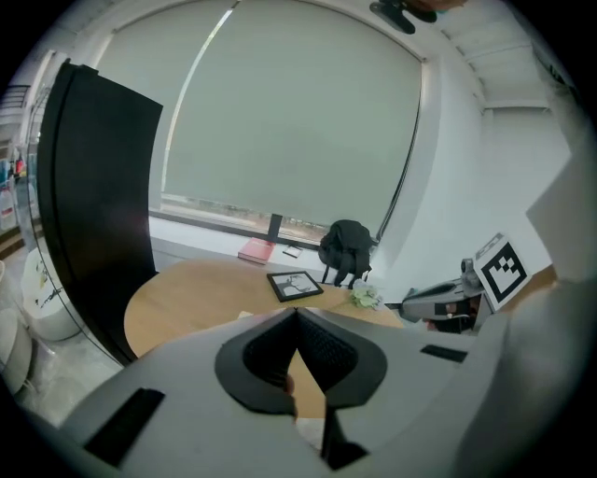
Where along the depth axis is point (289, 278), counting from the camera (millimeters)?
I'd estimate 595mm.
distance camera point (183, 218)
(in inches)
Point (183, 218) sits about 36.1in away.
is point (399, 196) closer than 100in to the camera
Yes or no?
Yes
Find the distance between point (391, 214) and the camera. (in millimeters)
Somewhere near 1071mm.
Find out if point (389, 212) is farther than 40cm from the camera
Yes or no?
Yes
